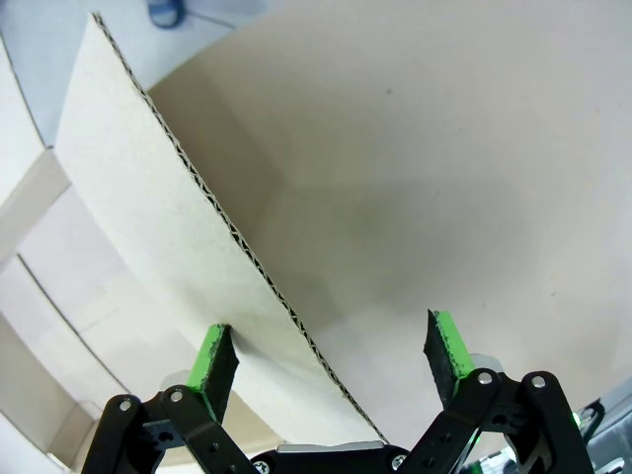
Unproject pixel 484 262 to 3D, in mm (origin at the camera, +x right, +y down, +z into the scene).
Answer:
(148, 15, 295)

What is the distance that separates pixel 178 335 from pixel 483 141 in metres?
0.32

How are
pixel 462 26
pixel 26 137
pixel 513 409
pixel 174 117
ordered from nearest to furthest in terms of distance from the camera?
pixel 513 409 → pixel 26 137 → pixel 462 26 → pixel 174 117

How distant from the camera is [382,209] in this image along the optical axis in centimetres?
27.9

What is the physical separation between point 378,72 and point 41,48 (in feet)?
0.99

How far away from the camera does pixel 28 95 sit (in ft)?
0.79

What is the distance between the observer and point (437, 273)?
0.30 meters

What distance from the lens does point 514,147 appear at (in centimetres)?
25.2

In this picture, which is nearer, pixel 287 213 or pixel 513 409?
pixel 513 409

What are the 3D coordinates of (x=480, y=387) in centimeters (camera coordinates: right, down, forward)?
(4.8, 4.2, 9.2)

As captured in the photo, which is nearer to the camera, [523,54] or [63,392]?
[523,54]

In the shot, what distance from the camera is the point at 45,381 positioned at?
1.208 feet

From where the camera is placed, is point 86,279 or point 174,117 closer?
point 174,117

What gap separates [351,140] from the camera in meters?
0.26

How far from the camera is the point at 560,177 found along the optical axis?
259 millimetres

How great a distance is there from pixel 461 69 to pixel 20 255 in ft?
1.52

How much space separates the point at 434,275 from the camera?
0.30m

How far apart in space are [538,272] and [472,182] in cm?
11.9

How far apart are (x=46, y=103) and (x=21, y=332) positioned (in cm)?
30.5

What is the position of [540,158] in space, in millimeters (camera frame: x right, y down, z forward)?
(186, -72, 254)

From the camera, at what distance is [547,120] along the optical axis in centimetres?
24.1

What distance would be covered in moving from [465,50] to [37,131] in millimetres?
289

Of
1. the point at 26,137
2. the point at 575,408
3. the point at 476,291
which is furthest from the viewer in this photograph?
the point at 575,408
